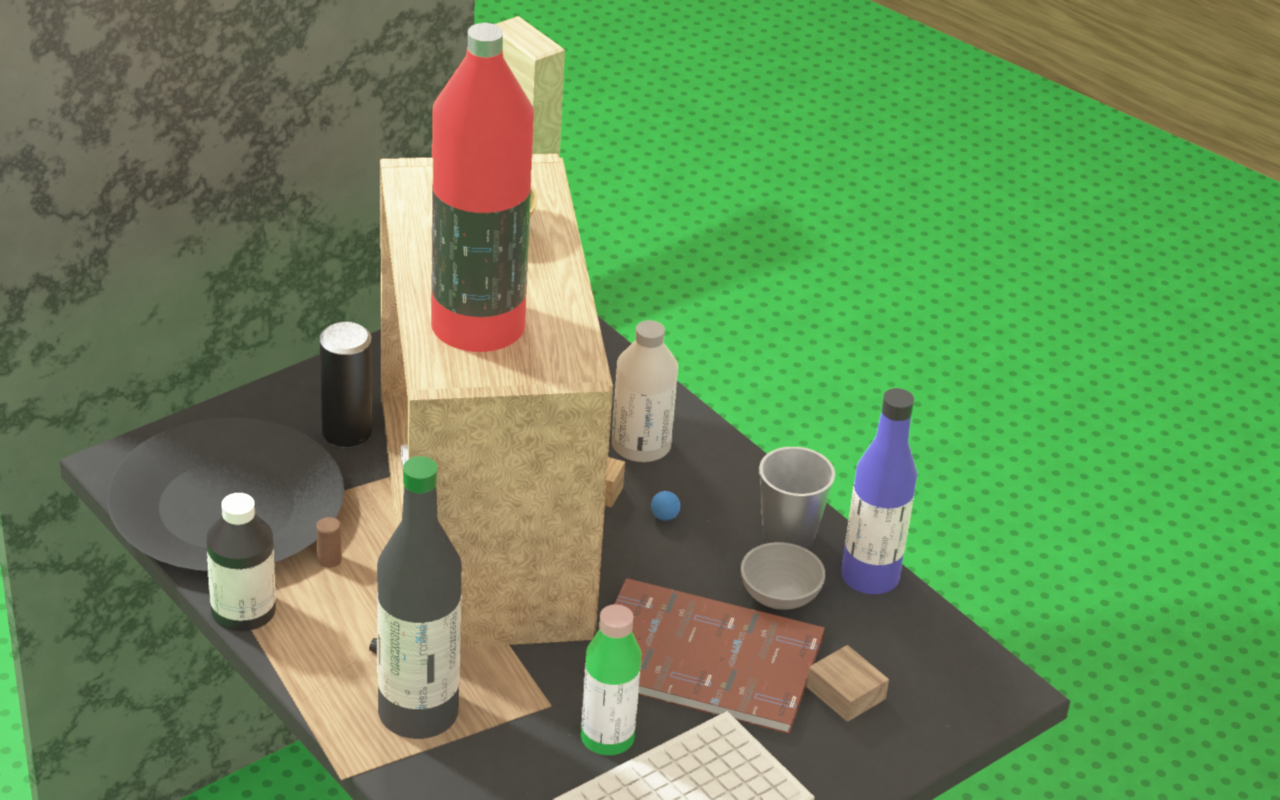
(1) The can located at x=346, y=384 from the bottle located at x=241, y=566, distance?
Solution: Measured point to point, the can located at x=346, y=384 and the bottle located at x=241, y=566 are 1.0 ft apart.
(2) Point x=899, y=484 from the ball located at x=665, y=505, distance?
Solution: Measured point to point, point x=899, y=484 and the ball located at x=665, y=505 are 0.9 ft apart.
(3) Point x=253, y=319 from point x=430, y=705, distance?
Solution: Measured point to point, point x=253, y=319 and point x=430, y=705 are 2.4 ft apart.
